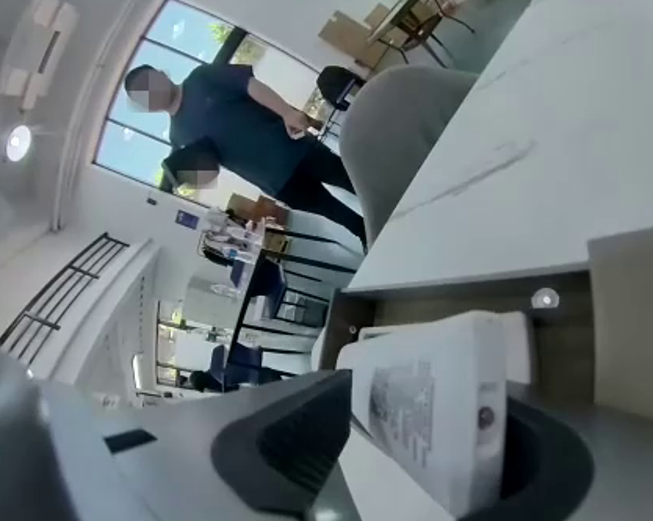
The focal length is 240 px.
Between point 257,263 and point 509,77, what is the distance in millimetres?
1482

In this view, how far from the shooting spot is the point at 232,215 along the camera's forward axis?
459.6cm

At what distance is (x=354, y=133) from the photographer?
45.0cm

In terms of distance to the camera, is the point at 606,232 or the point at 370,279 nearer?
the point at 606,232

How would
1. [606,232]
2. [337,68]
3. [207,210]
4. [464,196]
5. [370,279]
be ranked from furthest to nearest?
1. [207,210]
2. [337,68]
3. [370,279]
4. [464,196]
5. [606,232]

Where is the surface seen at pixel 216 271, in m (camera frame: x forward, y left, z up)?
(5.098, 2.325, -0.228)

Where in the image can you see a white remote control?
(431, 412)

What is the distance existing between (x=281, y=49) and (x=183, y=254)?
422.7 centimetres

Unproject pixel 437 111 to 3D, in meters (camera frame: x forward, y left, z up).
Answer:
(0.380, -0.200, 0.296)

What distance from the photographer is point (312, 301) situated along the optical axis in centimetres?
200.9

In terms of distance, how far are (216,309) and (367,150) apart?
5.301 m

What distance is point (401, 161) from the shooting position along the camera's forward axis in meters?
0.450

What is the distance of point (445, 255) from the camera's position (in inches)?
6.57

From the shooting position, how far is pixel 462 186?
0.170 m

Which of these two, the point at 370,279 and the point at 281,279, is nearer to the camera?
the point at 370,279

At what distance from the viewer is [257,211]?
4608mm

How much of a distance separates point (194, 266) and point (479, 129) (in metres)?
5.623

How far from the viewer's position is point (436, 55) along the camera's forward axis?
149.5 cm
